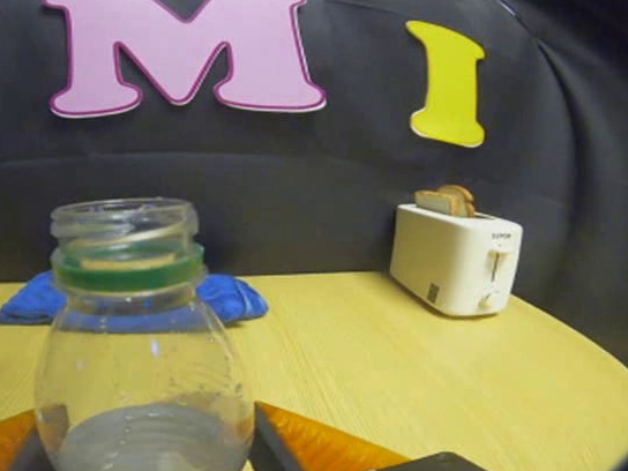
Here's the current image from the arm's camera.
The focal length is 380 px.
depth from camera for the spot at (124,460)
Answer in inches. 2.9 inches
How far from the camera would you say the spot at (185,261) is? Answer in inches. 3.3 inches
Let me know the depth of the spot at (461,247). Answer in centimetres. 51.3 centimetres
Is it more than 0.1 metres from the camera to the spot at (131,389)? no
